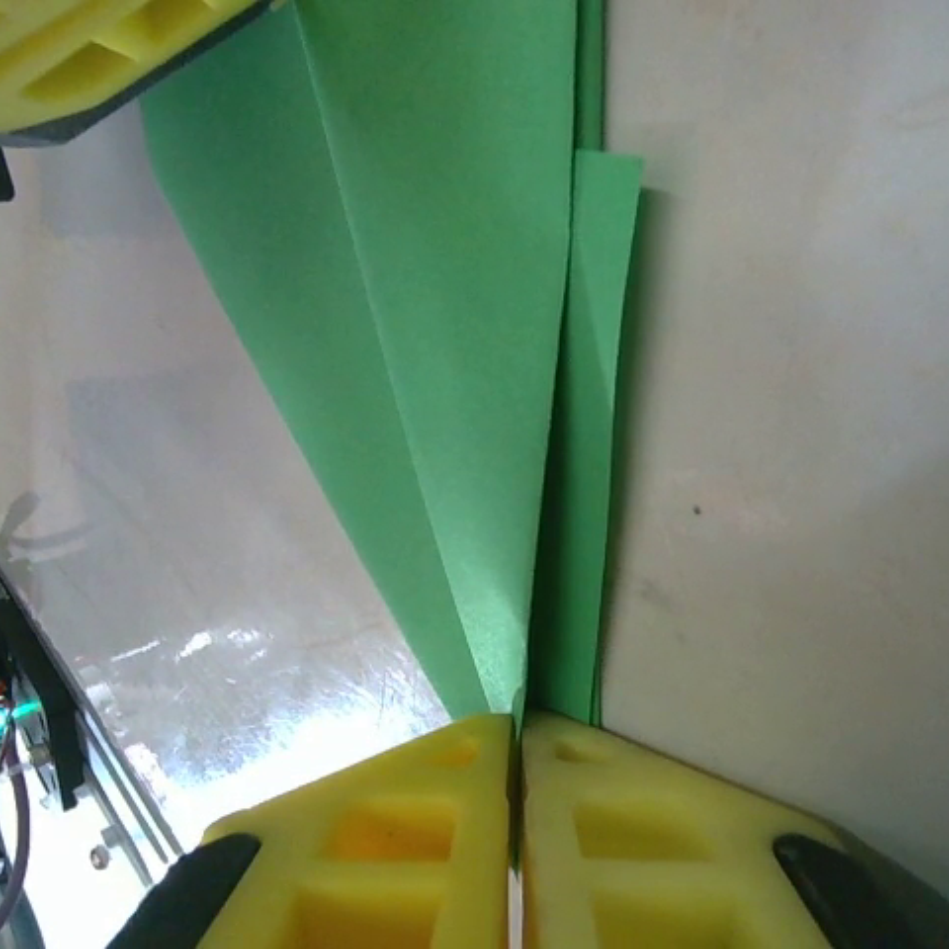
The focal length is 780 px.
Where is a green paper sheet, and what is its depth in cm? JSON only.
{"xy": [572, 544], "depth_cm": 8.0}
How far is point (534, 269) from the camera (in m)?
0.074
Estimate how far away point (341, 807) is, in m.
0.070
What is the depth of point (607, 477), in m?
0.074
